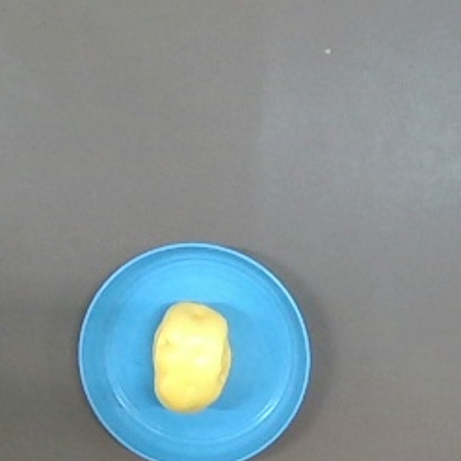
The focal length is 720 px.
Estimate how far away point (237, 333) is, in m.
0.631
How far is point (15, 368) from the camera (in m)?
0.643
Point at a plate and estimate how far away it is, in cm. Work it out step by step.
Position in the image: (259, 402)
Edges: (79, 356), (309, 356)
Span in pixels = 309 - 79 = 230 px
Physical span ≈ 19.9 cm
Depth = focal length · physical span / span in pixels = 720 · 19.9 / 230 = 62.3 cm
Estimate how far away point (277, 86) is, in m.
0.610
